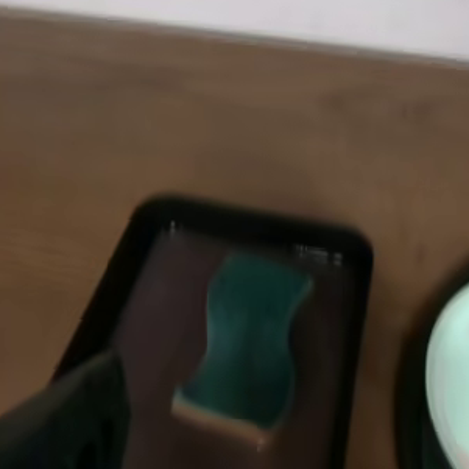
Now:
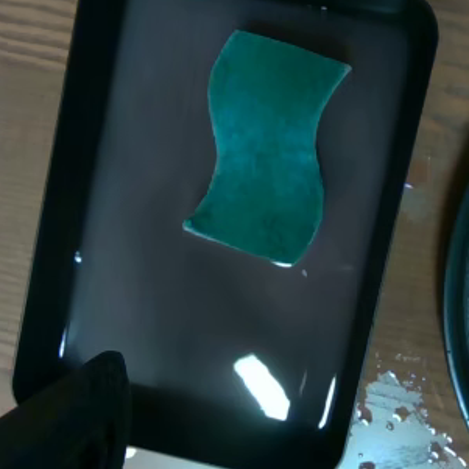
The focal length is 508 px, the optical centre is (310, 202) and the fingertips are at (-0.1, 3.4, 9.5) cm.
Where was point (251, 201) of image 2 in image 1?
[235, 373]
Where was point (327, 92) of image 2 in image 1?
[297, 297]
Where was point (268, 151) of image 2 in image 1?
[251, 336]
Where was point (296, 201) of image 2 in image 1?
[272, 375]
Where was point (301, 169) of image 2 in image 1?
[277, 350]
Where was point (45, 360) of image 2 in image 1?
out of view
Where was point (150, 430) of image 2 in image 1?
out of view
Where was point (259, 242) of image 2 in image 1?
[240, 407]
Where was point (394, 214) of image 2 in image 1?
[352, 390]
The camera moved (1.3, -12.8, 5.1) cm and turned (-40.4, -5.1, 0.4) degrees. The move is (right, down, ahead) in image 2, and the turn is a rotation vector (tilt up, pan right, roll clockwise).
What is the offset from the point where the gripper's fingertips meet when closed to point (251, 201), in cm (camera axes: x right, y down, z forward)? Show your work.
Same point in image 1: (235, 373)
Lens distortion: small
Corrected for the turn = (235, 373) rotated by (40.4, 5.1, -0.4) degrees = (281, -1)
Shift in y = -1 - 201 = -202 px
Pixels from centre = -1 - 202 = -203 px
Depth = (focal length · move down - pixels from centre · move ahead) / shift = (508 · (-12.8) - (-203) · 5.1) / (-202) = (-6502.4 - (-1035.3)) / (-202) = -5467.1 / (-202) = 27.1 cm
Right of the camera = (x - centre x) · depth / focal length = (251 - 310) · 27.1 / 508 = -3.1 cm
Down from the camera = (y - centre y) · depth / focal length = (201 - 202) · 27.1 / 508 = -0.1 cm
Offset = (right, down, depth) - fingertips = (-3.1, -0.1, 27.1) - (-0.1, 3.4, 9.5) = (-3.0, -3.5, 17.6) cm
Between the fingers? no
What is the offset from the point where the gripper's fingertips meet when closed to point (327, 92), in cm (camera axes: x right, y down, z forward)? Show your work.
Same point in image 1: (297, 297)
Lens distortion: small
Corrected for the turn = (297, 297) rotated by (40.4, 5.1, -0.4) degrees = (345, -90)
Shift in y = -90 - 92 = -182 px
Pixels from centre = -90 - 202 = -292 px
Depth = (focal length · move down - pixels from centre · move ahead) / shift = (508 · (-12.8) - (-292) · 5.1) / (-182) = (-6502.4 - (-1489.2)) / (-182) = -5013.2 / (-182) = 27.5 cm
Right of the camera = (x - centre x) · depth / focal length = (327 - 310) · 27.5 / 508 = 0.9 cm
Down from the camera = (y - centre y) · depth / focal length = (92 - 202) · 27.5 / 508 = -6.0 cm
Offset = (right, down, depth) - fingertips = (0.9, -6.0, 27.5) - (-0.1, 3.4, 9.5) = (1.0, -9.4, 18.0) cm
Between the fingers? no
